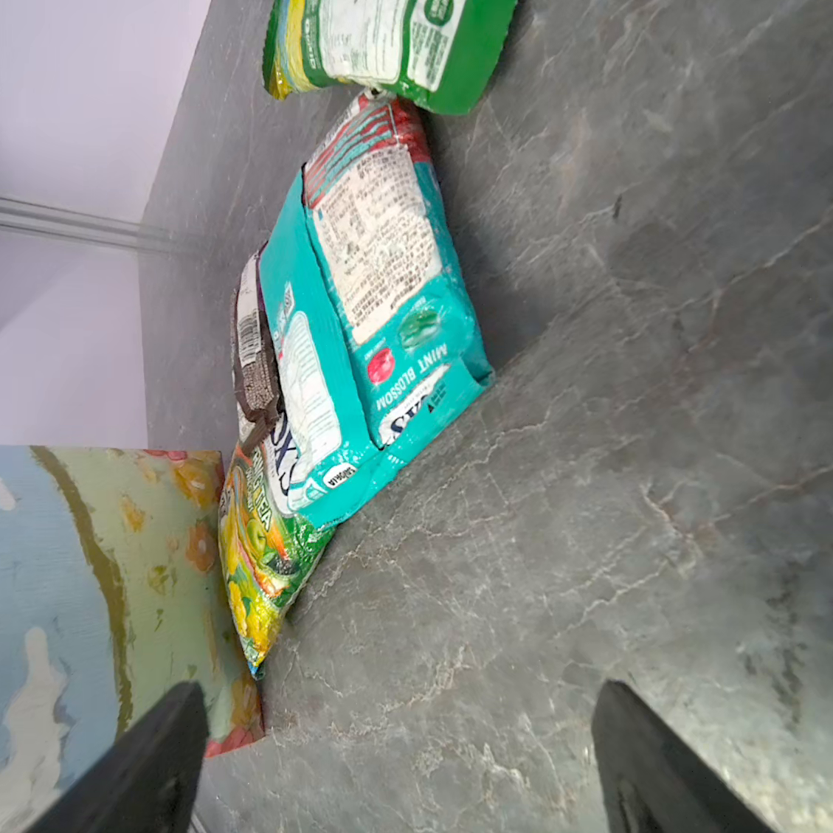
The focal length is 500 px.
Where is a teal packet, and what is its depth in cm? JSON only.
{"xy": [372, 321], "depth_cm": 18.5}
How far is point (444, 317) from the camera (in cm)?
16.0
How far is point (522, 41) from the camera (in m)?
0.16
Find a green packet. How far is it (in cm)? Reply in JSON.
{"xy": [422, 50], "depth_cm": 16.4}
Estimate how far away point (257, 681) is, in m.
0.37
